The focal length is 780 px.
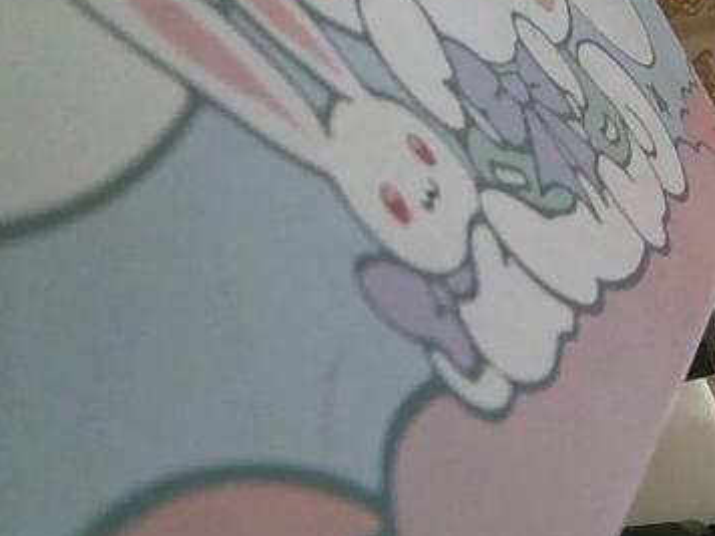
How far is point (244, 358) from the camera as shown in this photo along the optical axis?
0.05 m

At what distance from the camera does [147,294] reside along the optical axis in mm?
49

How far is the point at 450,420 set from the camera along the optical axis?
0.06m

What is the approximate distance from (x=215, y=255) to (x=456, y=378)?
0.02m

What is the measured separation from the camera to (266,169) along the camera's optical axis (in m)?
0.06

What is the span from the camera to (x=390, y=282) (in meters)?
0.06

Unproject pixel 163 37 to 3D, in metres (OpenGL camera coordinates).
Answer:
(-0.013, 0.016, -0.058)

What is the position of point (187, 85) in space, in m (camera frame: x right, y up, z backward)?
(-0.012, 0.013, -0.057)

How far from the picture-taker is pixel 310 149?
63mm

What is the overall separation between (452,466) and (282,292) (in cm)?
1.8

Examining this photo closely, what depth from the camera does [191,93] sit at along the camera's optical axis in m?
0.06

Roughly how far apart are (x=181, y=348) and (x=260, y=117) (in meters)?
0.02

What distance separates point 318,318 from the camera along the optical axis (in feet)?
0.18

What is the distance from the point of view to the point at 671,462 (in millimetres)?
184

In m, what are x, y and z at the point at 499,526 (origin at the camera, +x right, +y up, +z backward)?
(0.011, -0.020, -0.059)
